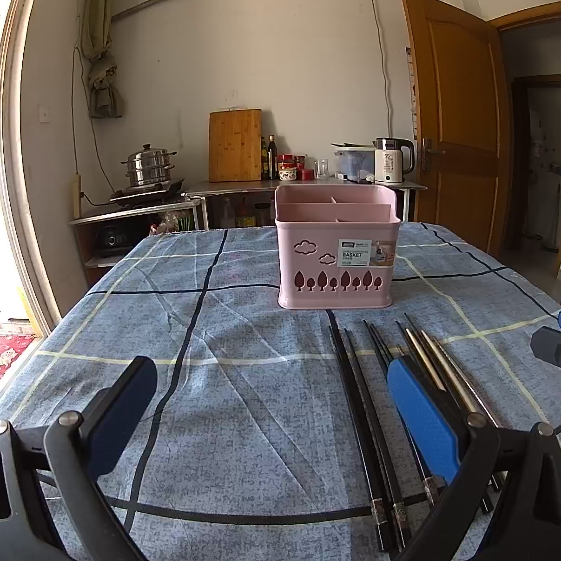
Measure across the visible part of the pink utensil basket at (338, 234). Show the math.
Physical size ~ 13.9 cm
Edge pixels: (278, 247), (395, 245)
Size in the image = sqrt((395 - 278)**2 + (247 - 245)**2) = 117 px
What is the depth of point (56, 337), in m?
0.30
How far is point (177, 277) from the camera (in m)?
0.45
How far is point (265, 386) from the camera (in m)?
0.24
